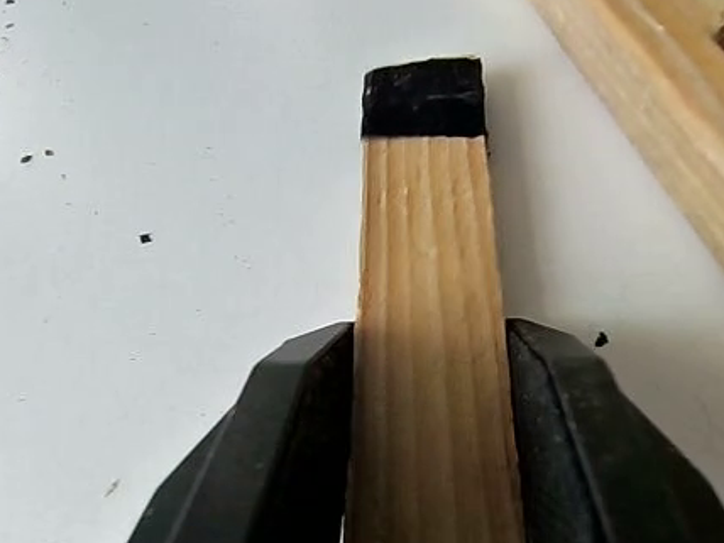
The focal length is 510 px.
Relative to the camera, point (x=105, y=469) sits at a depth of 4.1 inches.
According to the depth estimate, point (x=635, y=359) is 3.6 inches from the camera.
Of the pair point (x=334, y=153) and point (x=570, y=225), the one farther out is point (x=334, y=153).
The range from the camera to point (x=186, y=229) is 5.2 inches.
